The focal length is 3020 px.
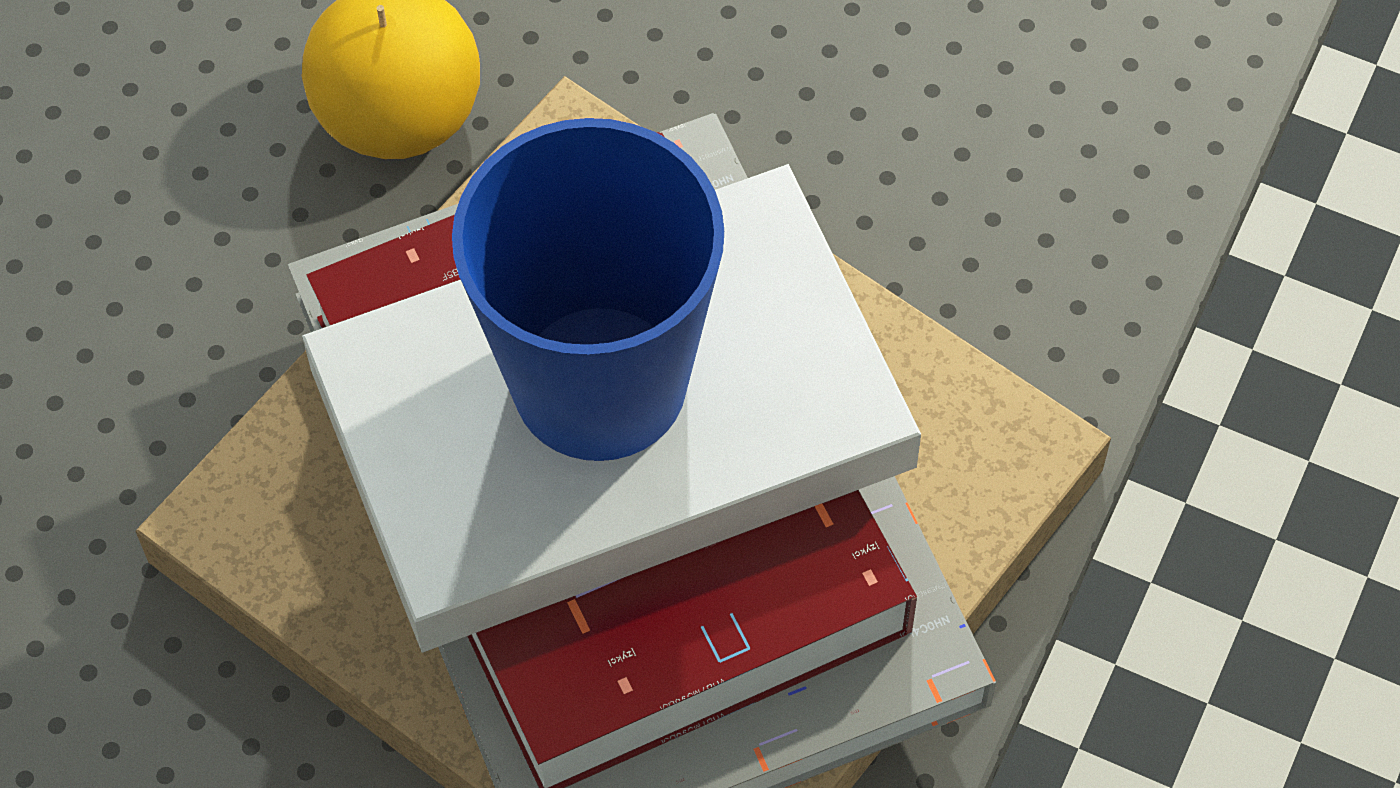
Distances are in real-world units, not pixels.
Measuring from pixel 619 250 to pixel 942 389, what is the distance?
15.3 centimetres

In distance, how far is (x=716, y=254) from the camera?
84.7cm

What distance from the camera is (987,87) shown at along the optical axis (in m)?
1.103

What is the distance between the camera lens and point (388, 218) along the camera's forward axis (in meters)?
1.080

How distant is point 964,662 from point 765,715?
0.213 feet

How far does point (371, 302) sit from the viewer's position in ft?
3.196

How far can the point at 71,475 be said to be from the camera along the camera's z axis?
3.392ft

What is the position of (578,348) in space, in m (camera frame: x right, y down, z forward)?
(-0.034, -0.013, 0.834)

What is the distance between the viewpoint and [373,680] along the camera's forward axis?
970mm

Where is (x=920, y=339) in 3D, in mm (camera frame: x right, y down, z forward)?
(75, -19, 1025)

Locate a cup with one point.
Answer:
(591, 275)

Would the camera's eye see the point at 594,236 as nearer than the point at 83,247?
Yes

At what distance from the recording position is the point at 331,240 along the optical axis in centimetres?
107.6

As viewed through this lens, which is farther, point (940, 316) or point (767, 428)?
point (940, 316)

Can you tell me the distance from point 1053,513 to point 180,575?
290 millimetres

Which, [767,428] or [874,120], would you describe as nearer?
[767,428]

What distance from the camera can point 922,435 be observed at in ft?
3.309

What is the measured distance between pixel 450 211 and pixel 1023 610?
0.235 metres
